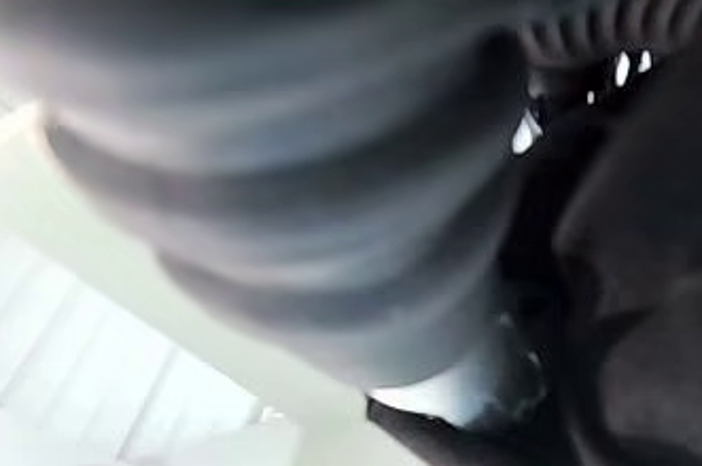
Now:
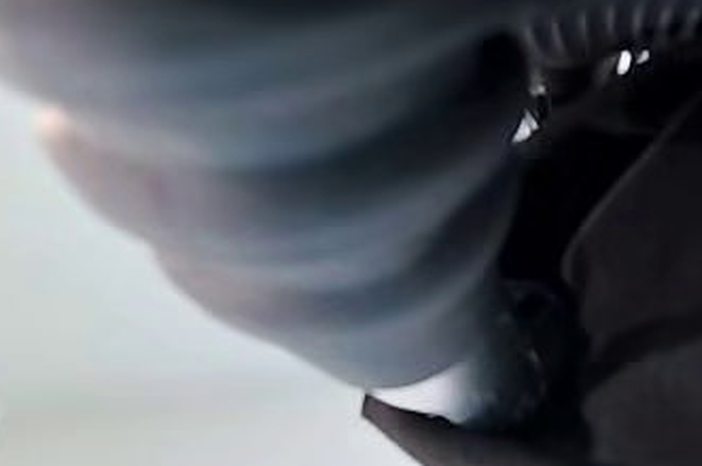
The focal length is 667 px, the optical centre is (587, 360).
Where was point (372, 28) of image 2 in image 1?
on the gripper
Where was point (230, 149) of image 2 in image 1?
on the gripper
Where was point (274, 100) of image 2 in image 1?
on the gripper
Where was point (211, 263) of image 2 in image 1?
on the gripper
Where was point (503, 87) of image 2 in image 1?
on the gripper
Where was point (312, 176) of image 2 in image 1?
on the gripper
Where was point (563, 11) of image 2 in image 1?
on the gripper
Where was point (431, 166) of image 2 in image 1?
on the gripper
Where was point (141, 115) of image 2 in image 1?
on the gripper
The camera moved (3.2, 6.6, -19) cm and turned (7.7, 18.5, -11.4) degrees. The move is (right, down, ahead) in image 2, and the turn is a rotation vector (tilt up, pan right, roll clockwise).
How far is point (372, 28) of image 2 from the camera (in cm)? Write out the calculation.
Same point in image 1: it moves with the camera, so can't triangulate
Depth by eye: about 6.1 cm
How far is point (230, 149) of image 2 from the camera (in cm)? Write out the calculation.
Same point in image 1: it moves with the camera, so can't triangulate
Depth by eye: about 6.4 cm
